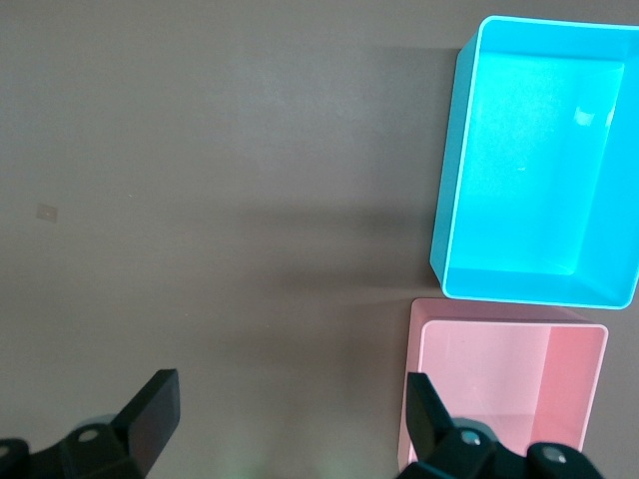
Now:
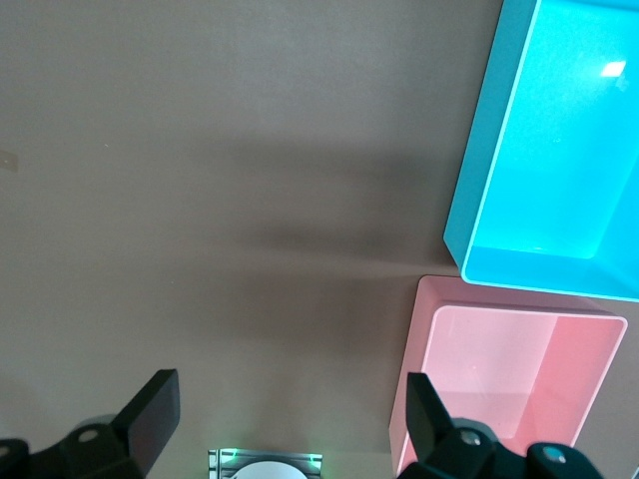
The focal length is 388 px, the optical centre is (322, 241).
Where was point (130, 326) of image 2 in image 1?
[148, 359]
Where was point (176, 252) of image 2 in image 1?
[189, 287]
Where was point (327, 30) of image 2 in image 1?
[312, 90]
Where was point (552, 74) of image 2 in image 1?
[508, 112]
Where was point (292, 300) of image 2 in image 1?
[295, 328]
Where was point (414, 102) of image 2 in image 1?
[391, 143]
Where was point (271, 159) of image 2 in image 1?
[270, 199]
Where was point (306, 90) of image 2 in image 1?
[296, 139]
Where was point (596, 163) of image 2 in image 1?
[561, 186]
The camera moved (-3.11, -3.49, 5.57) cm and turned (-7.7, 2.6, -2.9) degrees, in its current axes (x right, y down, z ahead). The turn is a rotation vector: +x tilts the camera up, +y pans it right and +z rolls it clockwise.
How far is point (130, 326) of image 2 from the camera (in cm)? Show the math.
Match in image 1: (148, 359)
Lens distortion: small
Corrected for the turn = (148, 359) rotated by (7.7, -2.6, 2.9) degrees = (128, 297)
Shift in y = 297 - 326 = -29 px
Pixels from centre = 297 - 241 = 56 px
Depth = (focal length * move down - pixels from centre * move ahead) / shift = (388 * (-3.49) - 56 * 5.57) / (-29) = (-1354.12 - 311.92) / (-29) = -1666.04 / (-29) = 57.4 cm
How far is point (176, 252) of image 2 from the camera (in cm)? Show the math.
Match in image 1: (189, 287)
Lens distortion: small
Corrected for the turn = (189, 287) rotated by (7.7, -2.6, 2.9) degrees = (169, 228)
Shift in y = 228 - 252 = -24 px
Pixels from centre = 228 - 241 = -13 px
Depth = (focal length * move down - pixels from centre * move ahead) / shift = (388 * (-3.49) - (-13) * 5.57) / (-24) = (-1354.12 - (-72.41)) / (-24) = -1281.71 / (-24) = 53.4 cm
